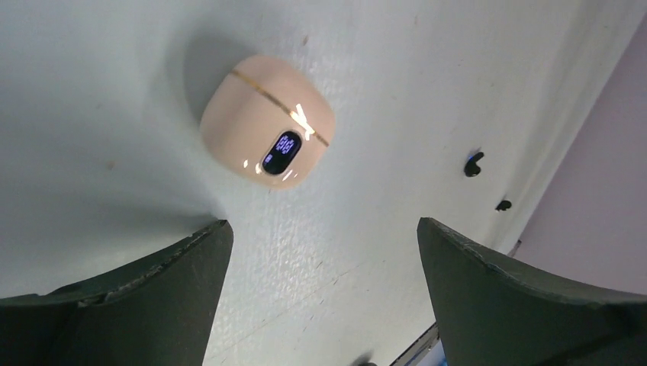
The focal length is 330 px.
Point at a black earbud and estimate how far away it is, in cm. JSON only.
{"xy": [472, 169], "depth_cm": 32.7}
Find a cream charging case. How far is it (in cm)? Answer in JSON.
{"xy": [268, 117], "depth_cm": 11.0}
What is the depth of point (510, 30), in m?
0.256
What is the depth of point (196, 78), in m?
0.112
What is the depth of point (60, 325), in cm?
5.7
